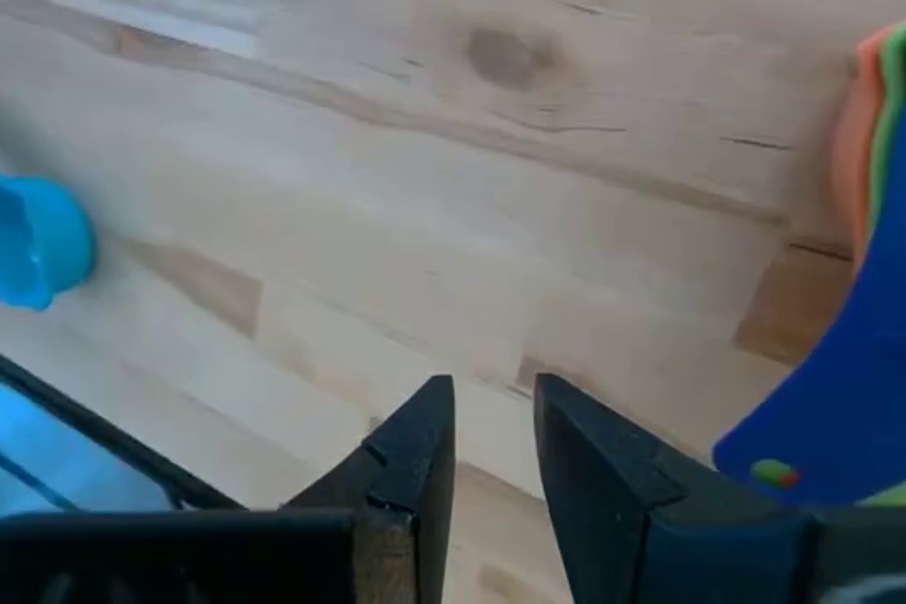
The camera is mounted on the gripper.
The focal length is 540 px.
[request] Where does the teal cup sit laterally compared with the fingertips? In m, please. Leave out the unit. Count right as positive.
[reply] -0.240
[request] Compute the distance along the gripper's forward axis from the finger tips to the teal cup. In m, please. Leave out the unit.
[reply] 0.180
